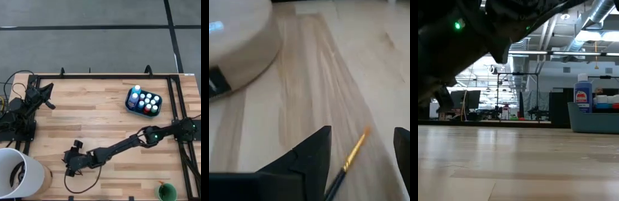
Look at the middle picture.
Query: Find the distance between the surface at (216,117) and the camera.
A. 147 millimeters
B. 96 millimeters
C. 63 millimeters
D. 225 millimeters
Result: A
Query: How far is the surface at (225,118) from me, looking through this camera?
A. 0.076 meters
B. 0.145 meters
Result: B
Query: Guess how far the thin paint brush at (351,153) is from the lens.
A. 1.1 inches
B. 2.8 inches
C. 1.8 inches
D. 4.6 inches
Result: D
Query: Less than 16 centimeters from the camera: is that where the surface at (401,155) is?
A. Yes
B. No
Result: A
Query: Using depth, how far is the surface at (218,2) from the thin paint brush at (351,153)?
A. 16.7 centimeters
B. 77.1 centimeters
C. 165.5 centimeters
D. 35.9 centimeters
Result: A
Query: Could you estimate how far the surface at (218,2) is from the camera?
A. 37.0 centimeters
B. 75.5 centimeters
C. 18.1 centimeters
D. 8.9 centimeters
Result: C
